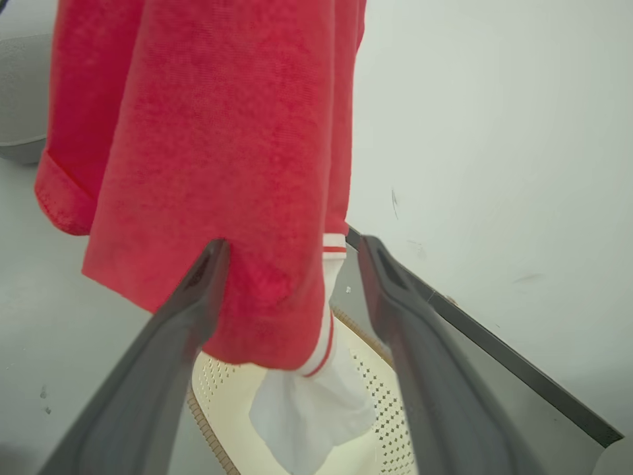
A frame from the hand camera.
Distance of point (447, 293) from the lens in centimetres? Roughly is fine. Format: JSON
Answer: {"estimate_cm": 67}
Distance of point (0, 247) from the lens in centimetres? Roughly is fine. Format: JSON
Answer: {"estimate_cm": 55}
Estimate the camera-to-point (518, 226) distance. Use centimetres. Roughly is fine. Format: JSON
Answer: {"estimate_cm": 53}
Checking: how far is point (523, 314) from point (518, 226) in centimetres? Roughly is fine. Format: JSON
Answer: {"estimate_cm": 15}
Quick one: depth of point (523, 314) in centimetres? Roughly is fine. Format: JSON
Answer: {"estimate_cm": 57}
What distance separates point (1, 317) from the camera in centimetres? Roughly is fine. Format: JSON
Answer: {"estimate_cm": 48}
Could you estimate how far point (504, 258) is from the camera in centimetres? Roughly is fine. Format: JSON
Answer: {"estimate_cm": 56}
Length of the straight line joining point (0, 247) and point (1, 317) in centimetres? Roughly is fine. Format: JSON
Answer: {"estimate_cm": 16}
